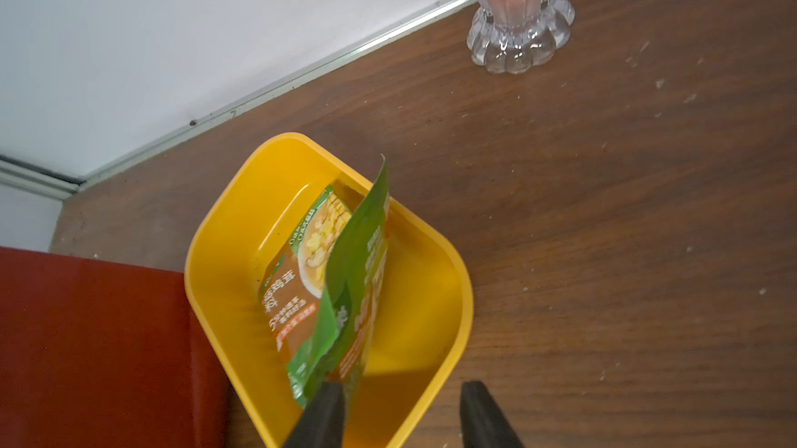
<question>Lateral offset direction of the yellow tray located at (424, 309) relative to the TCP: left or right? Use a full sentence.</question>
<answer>Aligning the TCP with the yellow tray located at (424, 309) requires a shift to the right.</answer>
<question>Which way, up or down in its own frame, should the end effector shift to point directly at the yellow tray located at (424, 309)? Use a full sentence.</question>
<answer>To aim directly at the yellow tray located at (424, 309), the end effector must shift, in its own frame, down.</answer>
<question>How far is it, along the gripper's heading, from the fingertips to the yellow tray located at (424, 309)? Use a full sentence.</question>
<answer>The remaining forward travel before the fingers are even with the yellow tray located at (424, 309) is 12.6 centimeters.</answer>
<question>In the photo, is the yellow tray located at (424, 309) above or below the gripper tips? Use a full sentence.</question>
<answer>In the photo, the yellow tray located at (424, 309) is above the gripper tips.</answer>
